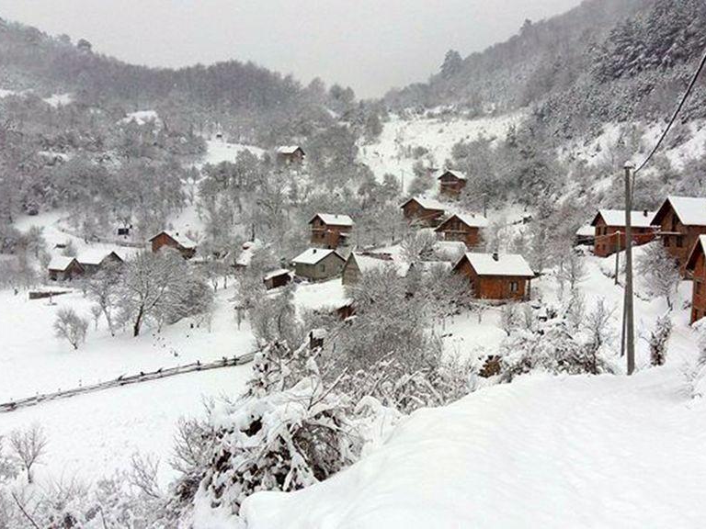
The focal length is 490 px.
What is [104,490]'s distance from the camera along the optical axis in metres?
12.5

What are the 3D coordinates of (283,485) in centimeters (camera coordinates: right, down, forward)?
(-93, 302, 673)

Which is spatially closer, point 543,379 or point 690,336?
point 543,379

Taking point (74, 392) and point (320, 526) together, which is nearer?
point (320, 526)

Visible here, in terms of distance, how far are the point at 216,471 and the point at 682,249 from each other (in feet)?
138

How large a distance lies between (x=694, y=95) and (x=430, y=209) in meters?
40.9

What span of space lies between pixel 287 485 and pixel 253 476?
1.79ft

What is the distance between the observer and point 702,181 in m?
52.4

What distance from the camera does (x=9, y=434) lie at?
26.0 meters

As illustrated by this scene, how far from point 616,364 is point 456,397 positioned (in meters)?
6.86

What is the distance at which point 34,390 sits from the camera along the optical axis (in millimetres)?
33980

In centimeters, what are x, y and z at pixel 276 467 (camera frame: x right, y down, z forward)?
(-105, 284, 687)

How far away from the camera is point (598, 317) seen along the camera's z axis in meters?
18.4

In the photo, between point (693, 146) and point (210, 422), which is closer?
point (210, 422)

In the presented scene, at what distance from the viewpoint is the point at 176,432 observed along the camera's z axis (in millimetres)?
25014

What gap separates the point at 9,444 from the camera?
24.6m

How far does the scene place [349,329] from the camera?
33.9m

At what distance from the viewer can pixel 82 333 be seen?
42771 millimetres

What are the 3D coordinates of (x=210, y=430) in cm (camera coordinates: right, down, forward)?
(-241, 285, 855)

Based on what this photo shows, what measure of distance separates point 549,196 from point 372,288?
41.3 meters

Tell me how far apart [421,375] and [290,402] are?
7.91 metres

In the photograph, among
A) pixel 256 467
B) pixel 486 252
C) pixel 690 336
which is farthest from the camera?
pixel 486 252

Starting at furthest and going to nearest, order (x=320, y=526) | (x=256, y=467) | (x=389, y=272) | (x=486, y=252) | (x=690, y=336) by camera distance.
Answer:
(x=486, y=252) → (x=389, y=272) → (x=690, y=336) → (x=256, y=467) → (x=320, y=526)
